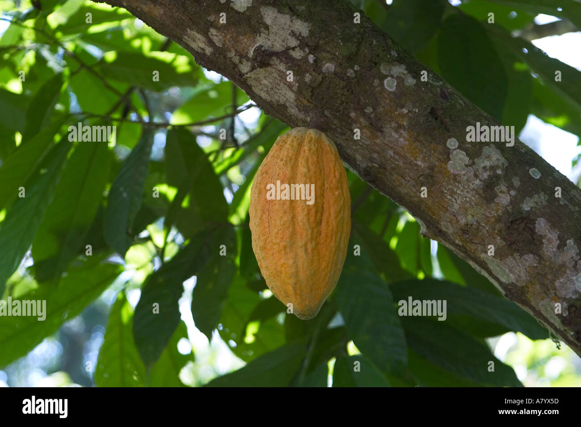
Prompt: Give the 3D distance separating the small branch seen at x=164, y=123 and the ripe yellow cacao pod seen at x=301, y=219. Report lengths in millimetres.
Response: 449 mm

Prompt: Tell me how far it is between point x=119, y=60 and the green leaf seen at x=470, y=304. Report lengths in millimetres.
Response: 544 mm

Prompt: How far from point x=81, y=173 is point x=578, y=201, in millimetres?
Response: 614 mm

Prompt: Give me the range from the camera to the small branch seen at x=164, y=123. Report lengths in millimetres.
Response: 1054 mm

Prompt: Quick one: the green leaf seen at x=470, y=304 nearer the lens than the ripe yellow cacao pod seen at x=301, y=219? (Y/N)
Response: N

